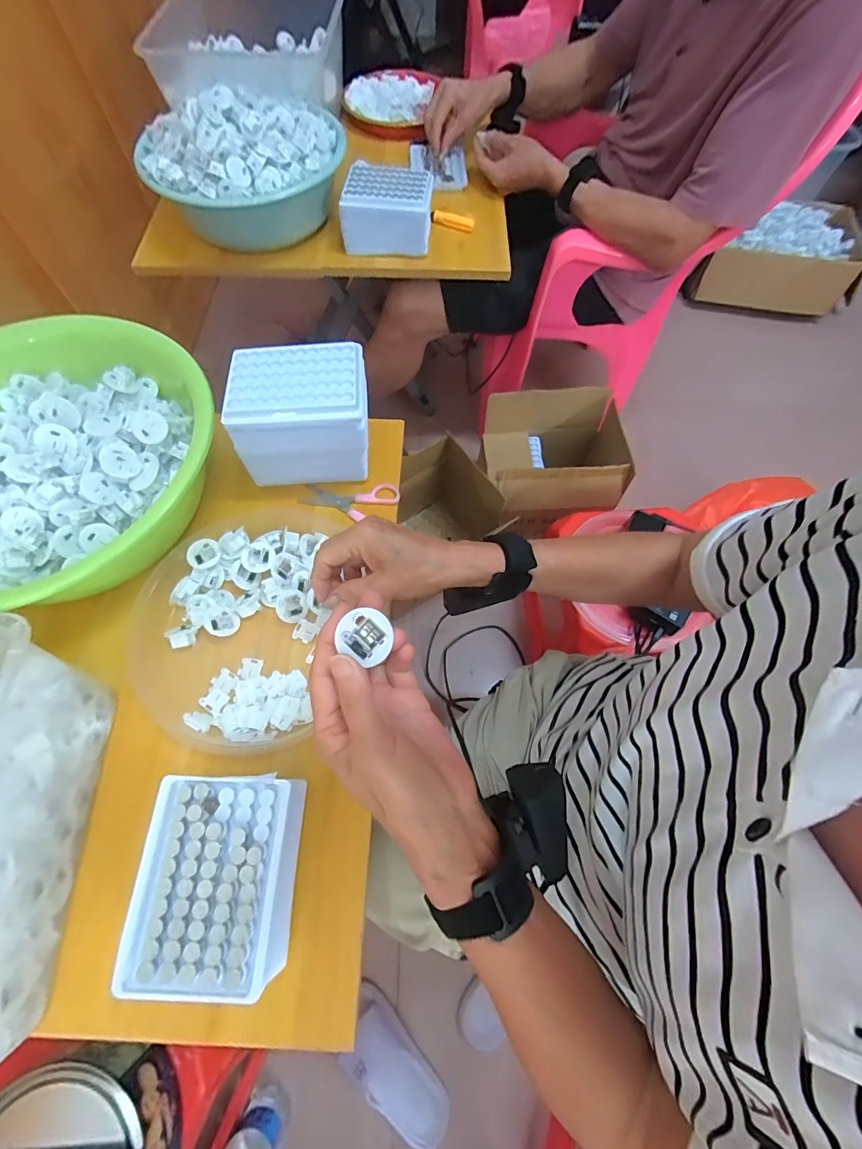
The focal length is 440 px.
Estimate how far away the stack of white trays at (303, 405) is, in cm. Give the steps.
Edges: (220, 415), (368, 415)
True span: about 15.7 cm
Span in pixels = 368 - 220 = 148 px
Distance = focal length * true span / span in pixels = 440 * 15.7 / 148 = 46.7 cm
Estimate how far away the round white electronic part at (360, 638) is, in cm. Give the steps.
Edges: (364, 607), (365, 669)
True span: about 3.5 cm
Span in pixels = sqrt((365 - 364)^2 + (669 - 607)^2) = 62 px
Distance = focal length * true span / span in pixels = 440 * 3.5 / 62 = 24.8 cm
